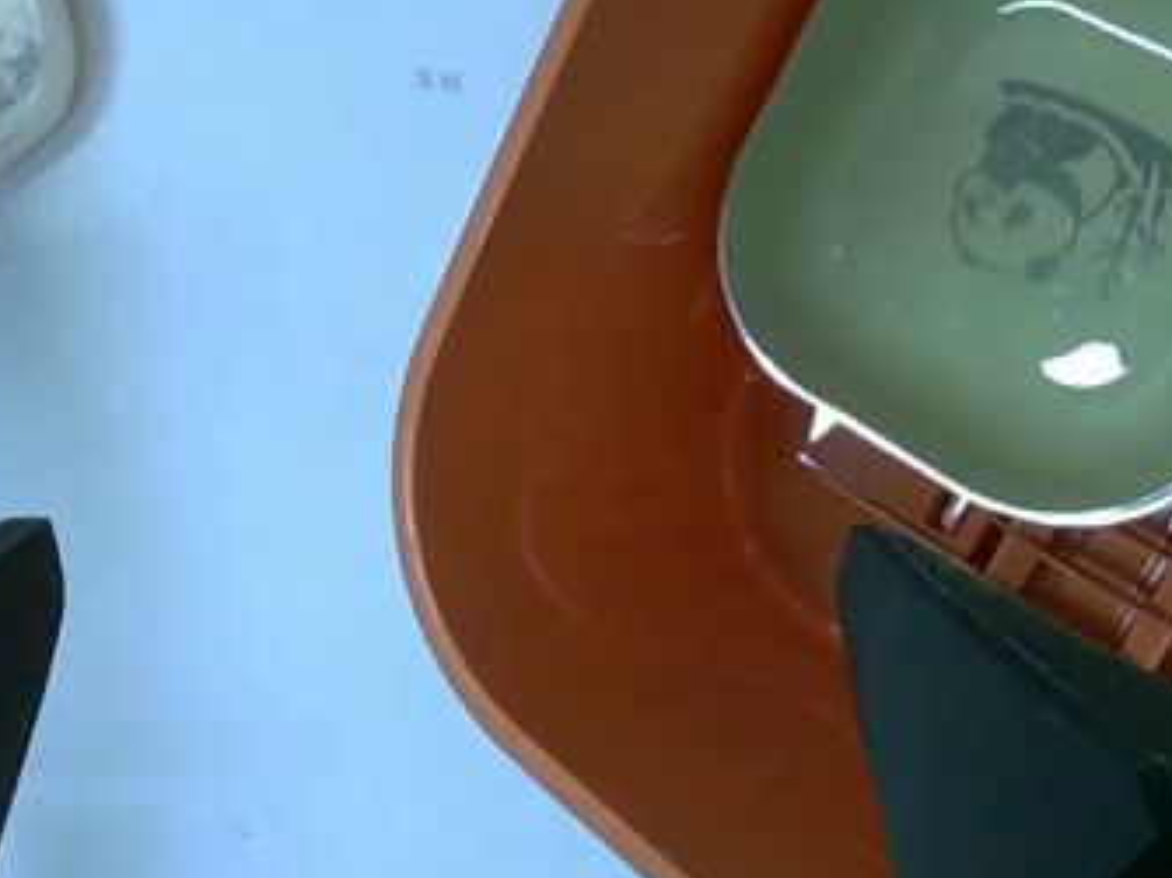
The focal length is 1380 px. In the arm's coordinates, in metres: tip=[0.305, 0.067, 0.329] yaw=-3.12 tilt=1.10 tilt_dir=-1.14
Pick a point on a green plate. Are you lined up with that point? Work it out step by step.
Green plate: at (1075, 183)
Spot straight below the gripper: (1064, 520)
Gap right in the image ≈ -0.002 m
Gap up in the image ≈ 0.087 m
Image right, in the arm's axes = (cos(yaw), sin(yaw)) = (cos(-3.12), sin(-3.12)) = (-1.000, -0.022)
Image up, in the arm's axes = (-sin(yaw), cos(yaw)) = (0.022, -1.000)
Move = gap right · image right + gap up · image up = -0.002 · (-1.000, -0.022) + 0.087 · (0.022, -1.000) = (0.004, -0.087) m
New position = tip + move = (0.305, 0.067) + (0.004, -0.087) = (0.309, -0.020) m
Length of the move = √(0.004² + (-0.087)²) = 0.087 m
Lined up (within 0.02 m)? 0.087 ≥ 0.02, so no
